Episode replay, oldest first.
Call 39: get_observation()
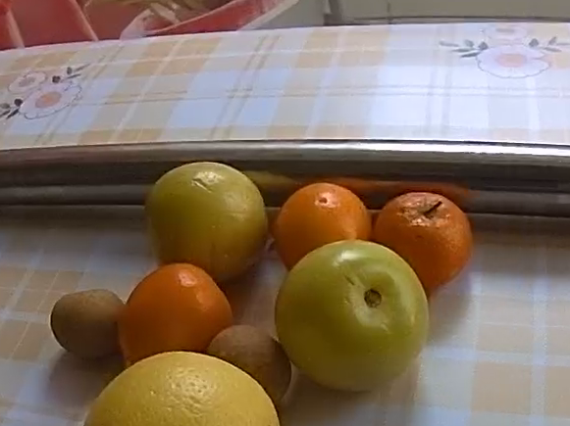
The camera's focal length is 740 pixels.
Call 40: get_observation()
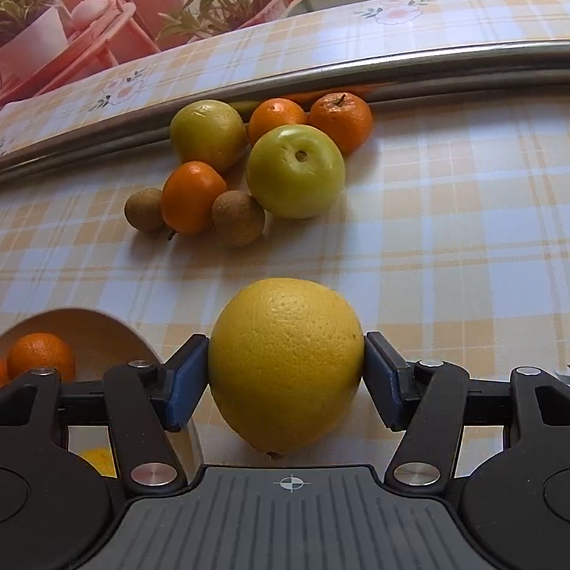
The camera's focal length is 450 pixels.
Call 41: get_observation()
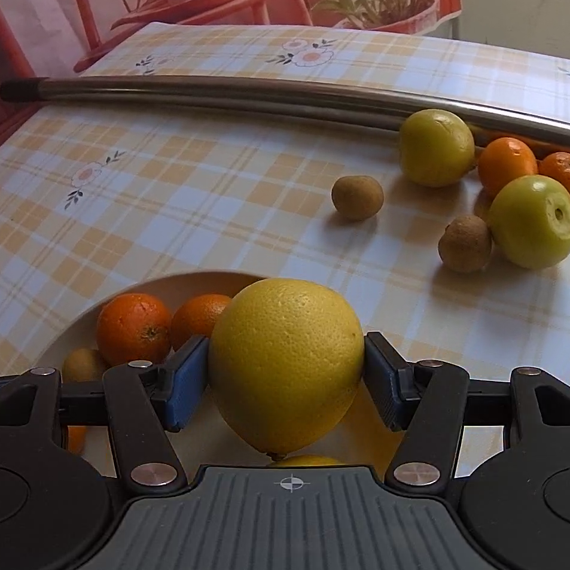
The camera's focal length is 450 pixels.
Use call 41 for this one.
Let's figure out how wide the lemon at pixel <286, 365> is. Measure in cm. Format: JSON {"estimate_cm": 4.9}
